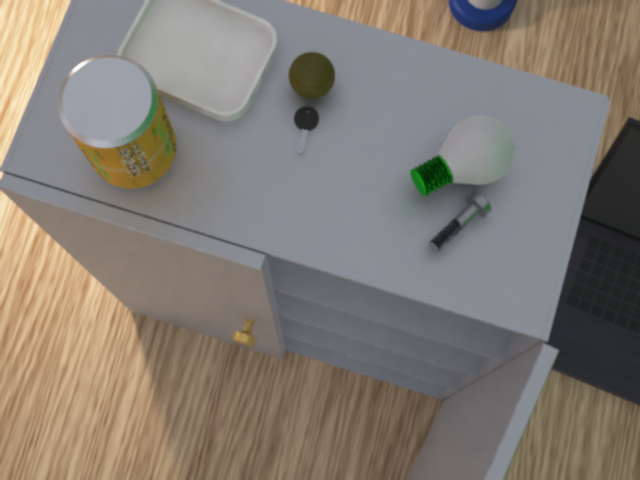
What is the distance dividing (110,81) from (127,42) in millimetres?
126

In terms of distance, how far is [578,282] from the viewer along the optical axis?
1405mm

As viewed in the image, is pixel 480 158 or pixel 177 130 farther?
pixel 177 130

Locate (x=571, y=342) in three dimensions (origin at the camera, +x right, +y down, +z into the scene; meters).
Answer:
(0.364, 0.148, 1.384)

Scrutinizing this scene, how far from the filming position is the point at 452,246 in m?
0.79

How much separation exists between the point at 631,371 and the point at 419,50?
0.74 metres

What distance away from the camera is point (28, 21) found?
1.51 metres

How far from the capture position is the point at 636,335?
4.551ft

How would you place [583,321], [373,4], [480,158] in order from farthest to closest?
[373,4]
[583,321]
[480,158]

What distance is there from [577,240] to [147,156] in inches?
33.62

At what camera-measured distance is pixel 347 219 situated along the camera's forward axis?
2.622 feet

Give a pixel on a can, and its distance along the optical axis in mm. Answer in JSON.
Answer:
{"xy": [118, 120], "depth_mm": 702}

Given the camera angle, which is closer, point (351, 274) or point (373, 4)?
point (351, 274)

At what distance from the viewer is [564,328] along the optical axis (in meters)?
1.39

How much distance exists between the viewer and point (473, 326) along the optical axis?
93.3 cm

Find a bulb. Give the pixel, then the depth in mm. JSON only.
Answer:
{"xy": [468, 156], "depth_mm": 761}

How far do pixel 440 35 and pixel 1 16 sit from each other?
2.282 ft

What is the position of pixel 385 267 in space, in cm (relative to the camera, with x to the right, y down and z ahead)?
(5.4, 2.3, 79.0)

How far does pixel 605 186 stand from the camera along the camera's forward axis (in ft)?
4.47
